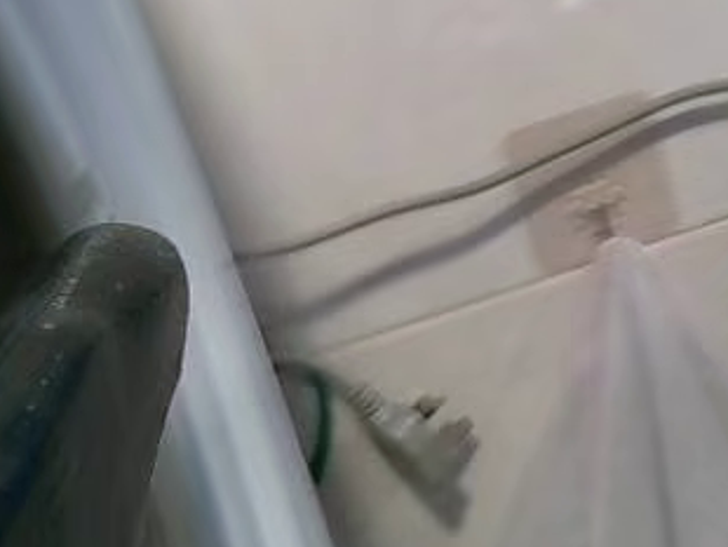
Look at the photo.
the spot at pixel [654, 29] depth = 49.4 cm.
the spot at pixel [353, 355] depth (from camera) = 54.2 cm.
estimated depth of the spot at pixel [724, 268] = 51.1 cm.
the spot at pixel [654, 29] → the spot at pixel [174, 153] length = 29.6 cm.
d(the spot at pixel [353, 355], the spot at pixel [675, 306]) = 17.9 cm.
